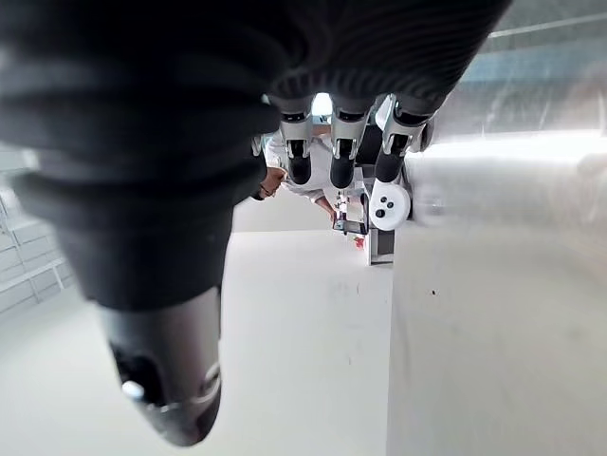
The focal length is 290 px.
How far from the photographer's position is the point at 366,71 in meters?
0.071

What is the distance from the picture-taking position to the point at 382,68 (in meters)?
0.070

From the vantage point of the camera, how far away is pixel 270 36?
51 mm

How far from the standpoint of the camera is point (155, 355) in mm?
62

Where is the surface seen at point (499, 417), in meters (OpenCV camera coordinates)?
(0.109, 0.096, 0.152)

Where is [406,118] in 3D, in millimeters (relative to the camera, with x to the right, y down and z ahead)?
(55, -59, 142)

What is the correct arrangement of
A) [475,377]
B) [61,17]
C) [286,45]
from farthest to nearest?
[475,377] → [286,45] → [61,17]

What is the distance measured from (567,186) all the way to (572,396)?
0.133 m

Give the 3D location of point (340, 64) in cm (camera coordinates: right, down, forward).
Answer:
(1.1, -4.2, 6.9)

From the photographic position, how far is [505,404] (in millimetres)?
151

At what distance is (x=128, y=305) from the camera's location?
0.185 ft

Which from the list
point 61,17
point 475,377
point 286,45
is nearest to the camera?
point 61,17

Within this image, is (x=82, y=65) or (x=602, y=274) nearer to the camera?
(x=82, y=65)

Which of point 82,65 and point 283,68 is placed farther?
point 283,68

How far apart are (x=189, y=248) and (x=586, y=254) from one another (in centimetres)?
20.3

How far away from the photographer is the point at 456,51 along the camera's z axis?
6.7 cm

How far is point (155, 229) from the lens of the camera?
0.051 meters

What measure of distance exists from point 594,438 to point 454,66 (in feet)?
0.459

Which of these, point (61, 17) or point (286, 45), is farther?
point (286, 45)

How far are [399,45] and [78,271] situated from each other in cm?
8.1

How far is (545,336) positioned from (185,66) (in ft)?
0.641

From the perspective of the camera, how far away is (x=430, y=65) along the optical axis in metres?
0.070

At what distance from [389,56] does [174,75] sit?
49 millimetres
